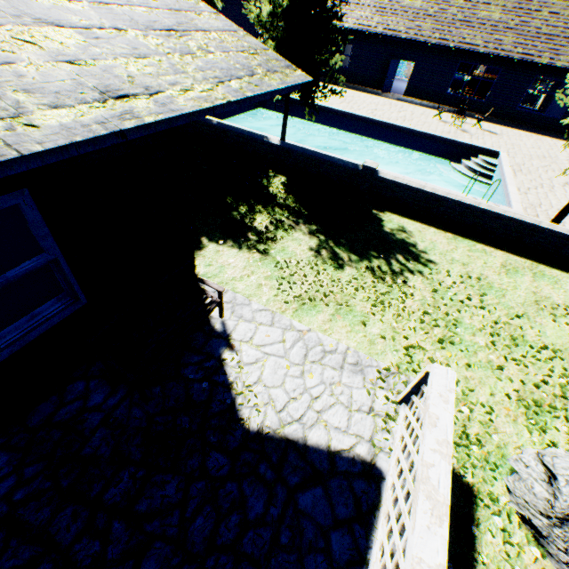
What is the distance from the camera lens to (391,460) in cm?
368

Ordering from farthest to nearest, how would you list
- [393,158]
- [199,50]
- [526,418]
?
[393,158], [526,418], [199,50]

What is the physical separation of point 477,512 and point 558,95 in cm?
976

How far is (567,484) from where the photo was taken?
3.34 m

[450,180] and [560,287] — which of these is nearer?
[560,287]

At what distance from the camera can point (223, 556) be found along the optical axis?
2912 mm

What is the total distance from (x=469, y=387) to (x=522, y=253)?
5443mm

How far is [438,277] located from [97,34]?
699 centimetres

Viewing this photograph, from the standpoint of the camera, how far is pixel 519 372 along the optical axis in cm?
502

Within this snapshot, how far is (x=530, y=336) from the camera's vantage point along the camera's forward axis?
5.68m

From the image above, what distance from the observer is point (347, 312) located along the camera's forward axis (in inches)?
218

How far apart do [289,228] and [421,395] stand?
4.85 m

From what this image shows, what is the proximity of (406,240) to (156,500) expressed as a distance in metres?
7.44

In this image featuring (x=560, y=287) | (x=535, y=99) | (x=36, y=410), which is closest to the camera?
(x=36, y=410)

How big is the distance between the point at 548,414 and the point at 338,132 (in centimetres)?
1776

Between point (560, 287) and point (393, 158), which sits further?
point (393, 158)

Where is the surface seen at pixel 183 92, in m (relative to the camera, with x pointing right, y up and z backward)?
(-0.73, 1.38, -2.05)

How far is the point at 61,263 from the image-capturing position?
10.6 ft

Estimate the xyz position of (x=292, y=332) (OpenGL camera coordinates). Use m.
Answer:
(0.15, -0.86, -5.02)

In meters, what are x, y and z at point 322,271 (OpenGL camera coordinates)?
(0.84, 0.29, -6.31)

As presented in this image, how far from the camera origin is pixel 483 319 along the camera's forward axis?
5.86 metres

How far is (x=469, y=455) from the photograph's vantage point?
3.88 meters

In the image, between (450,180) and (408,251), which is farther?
(450,180)
